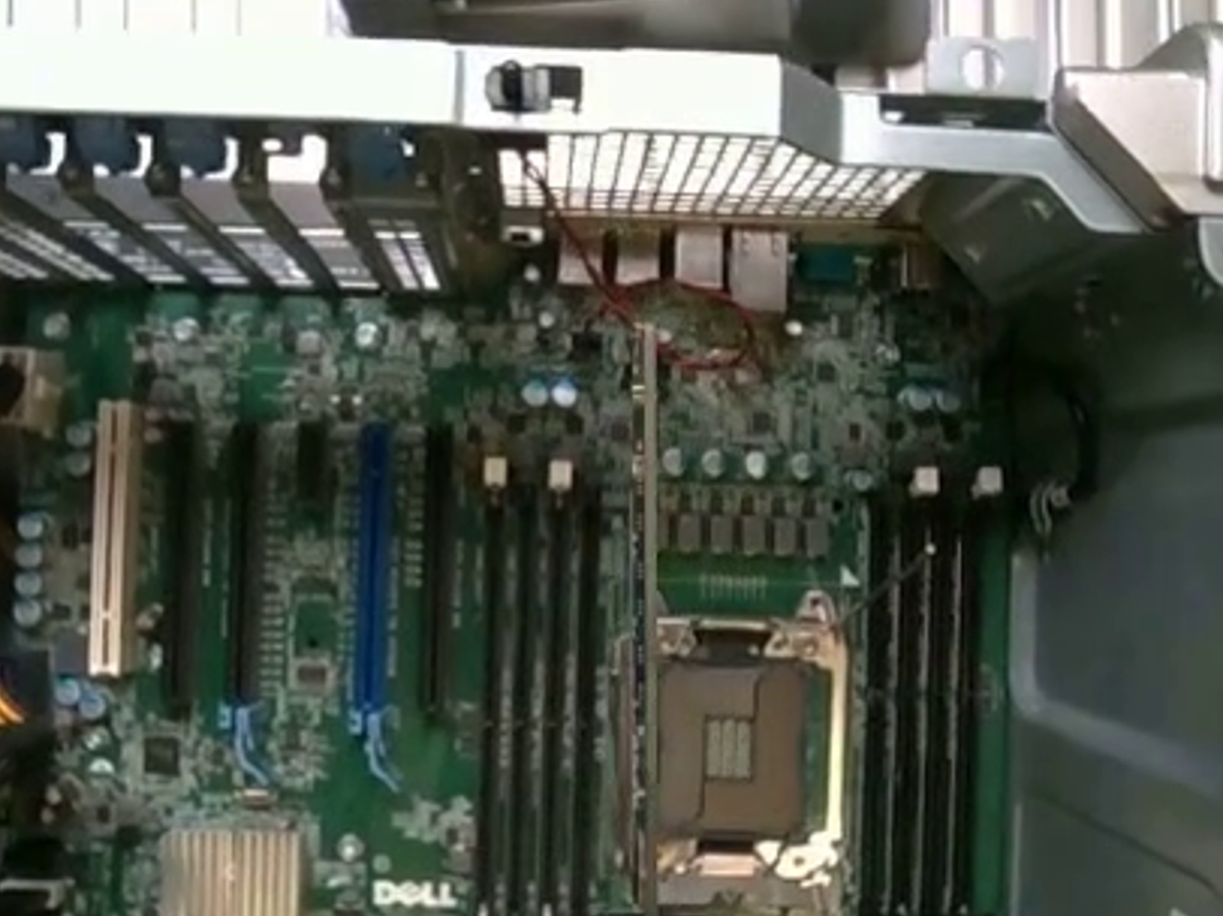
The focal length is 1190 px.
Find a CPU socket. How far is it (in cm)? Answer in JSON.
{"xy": [751, 772], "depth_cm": 38.5}
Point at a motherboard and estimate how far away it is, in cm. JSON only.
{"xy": [335, 592], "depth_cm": 38.5}
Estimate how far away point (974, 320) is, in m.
0.391
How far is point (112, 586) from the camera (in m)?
0.368
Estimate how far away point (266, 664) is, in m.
0.384
